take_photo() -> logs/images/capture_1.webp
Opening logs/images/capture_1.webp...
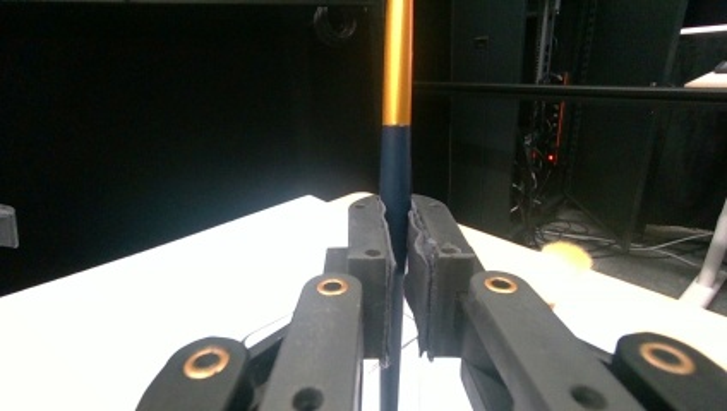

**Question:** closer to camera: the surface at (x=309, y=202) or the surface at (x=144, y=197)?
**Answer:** the surface at (x=309, y=202)

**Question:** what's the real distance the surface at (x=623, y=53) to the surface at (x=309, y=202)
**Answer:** 143.3 cm

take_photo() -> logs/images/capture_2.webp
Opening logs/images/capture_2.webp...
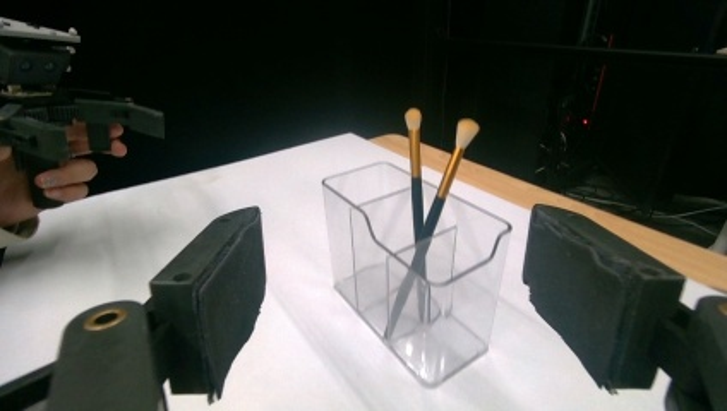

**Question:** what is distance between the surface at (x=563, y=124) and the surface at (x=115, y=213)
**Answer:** 183.8 cm

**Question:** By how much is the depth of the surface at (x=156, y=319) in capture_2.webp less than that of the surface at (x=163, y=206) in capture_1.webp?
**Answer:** 87.5 cm

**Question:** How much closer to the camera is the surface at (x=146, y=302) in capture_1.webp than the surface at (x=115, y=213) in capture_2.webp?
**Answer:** 11.0 cm

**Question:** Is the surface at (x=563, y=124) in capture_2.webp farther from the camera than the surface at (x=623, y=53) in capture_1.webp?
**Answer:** yes

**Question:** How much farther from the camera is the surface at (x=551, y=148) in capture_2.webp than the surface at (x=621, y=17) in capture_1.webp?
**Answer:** 33.8 cm

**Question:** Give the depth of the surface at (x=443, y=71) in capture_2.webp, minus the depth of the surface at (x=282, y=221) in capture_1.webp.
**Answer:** 96.1 cm

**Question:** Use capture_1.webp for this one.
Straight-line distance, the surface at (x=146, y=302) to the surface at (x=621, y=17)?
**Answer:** 175.6 cm

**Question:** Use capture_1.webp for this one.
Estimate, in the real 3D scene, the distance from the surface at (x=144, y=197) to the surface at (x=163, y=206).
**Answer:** 4.8 cm

